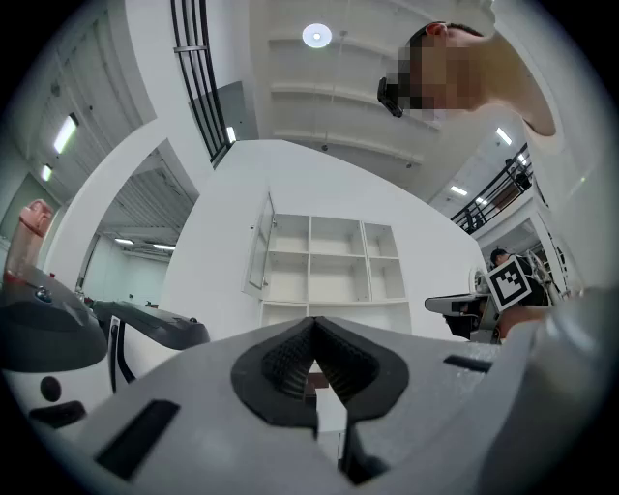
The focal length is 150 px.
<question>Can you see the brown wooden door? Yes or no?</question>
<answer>no</answer>
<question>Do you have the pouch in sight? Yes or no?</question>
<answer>no</answer>
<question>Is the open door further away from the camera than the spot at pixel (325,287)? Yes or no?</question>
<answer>no</answer>
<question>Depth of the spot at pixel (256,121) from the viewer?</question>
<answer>Looks like 111.5 inches.</answer>
